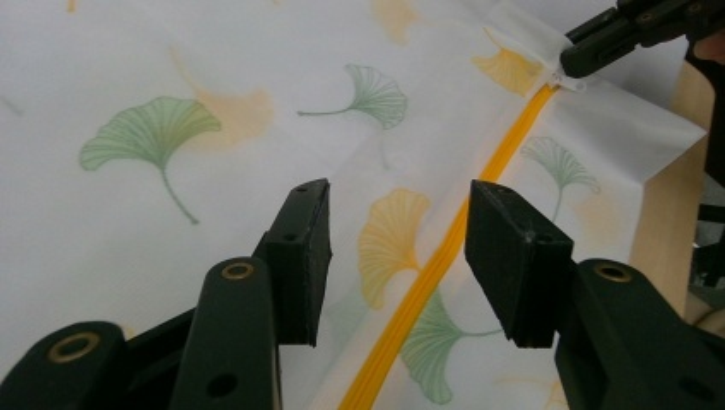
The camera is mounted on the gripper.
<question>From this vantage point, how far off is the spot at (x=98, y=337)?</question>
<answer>2.3 in</answer>
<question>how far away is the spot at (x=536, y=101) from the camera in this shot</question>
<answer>9.7 in</answer>
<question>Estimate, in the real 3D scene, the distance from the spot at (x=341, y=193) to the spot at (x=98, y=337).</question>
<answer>5.0 in</answer>
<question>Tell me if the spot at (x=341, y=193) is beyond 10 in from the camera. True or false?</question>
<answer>False</answer>
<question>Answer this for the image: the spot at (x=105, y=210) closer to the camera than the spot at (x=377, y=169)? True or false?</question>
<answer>True</answer>
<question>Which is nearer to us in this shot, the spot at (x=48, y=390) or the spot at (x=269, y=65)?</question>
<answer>The spot at (x=48, y=390)</answer>
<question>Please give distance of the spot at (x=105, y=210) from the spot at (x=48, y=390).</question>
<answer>4.5 in</answer>
